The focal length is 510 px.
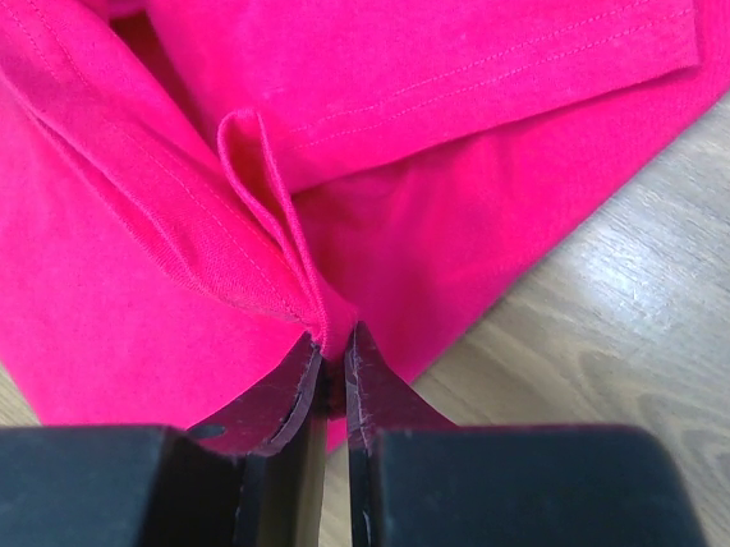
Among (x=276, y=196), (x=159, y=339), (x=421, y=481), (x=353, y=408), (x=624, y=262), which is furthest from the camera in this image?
(x=159, y=339)

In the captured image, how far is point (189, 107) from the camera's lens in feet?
0.613

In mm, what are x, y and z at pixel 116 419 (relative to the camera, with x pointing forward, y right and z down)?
(221, -110, 65)

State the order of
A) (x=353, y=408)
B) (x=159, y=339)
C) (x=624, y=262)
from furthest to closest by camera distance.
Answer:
(x=159, y=339) → (x=624, y=262) → (x=353, y=408)

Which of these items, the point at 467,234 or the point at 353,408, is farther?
the point at 467,234

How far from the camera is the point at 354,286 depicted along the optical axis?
188 millimetres

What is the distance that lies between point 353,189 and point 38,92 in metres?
0.102

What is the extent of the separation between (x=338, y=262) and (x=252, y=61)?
3.15 inches

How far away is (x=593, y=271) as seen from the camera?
6.69 inches

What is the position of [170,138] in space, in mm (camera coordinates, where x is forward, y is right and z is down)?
(151, -59, -41)

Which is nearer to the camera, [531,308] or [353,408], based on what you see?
[353,408]

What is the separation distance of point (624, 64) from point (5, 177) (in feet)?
0.867

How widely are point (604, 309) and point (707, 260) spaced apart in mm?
34

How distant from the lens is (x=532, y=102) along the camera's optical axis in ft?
0.534

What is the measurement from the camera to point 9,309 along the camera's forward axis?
0.772 feet

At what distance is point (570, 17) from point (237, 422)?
157mm

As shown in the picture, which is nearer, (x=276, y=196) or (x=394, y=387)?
(x=394, y=387)

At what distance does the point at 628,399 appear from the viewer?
16.9 cm

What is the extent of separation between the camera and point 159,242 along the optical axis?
142 millimetres

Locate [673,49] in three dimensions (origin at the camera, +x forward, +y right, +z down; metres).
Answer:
(0.150, 0.092, -0.067)

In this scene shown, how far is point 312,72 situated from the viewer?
0.180 meters

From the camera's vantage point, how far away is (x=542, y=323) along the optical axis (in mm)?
176

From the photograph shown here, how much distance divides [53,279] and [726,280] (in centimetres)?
26.7
